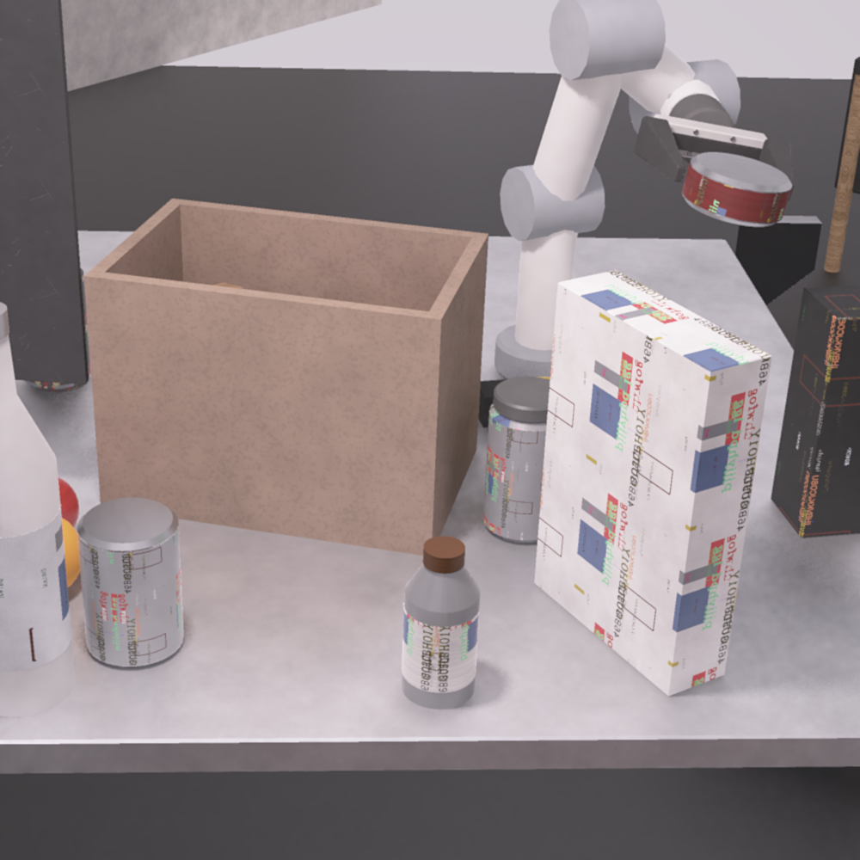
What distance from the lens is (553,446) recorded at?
1.24m

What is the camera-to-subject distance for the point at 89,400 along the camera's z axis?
5.166 feet

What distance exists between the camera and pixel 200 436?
4.376 ft

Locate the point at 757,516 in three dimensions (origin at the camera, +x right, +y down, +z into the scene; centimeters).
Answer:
(29.5, 7.8, 141.7)

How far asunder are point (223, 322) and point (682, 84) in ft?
1.68

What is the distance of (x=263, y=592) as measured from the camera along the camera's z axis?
4.201ft

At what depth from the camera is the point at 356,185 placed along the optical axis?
15.165ft

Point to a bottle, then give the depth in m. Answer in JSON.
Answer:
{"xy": [440, 628], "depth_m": 1.119}

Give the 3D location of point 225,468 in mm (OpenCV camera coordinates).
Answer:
(-175, 33, 1343)

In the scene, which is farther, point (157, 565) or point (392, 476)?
point (392, 476)

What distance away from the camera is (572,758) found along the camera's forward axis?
44.77 inches

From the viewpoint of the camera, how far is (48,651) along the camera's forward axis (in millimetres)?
1116

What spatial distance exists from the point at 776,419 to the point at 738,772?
35.69 inches

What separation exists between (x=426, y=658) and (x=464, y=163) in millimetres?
3834

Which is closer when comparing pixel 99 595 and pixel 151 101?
pixel 99 595

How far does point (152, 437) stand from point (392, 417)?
21.6cm

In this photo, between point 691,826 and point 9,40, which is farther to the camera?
point 691,826

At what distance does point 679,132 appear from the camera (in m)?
1.39
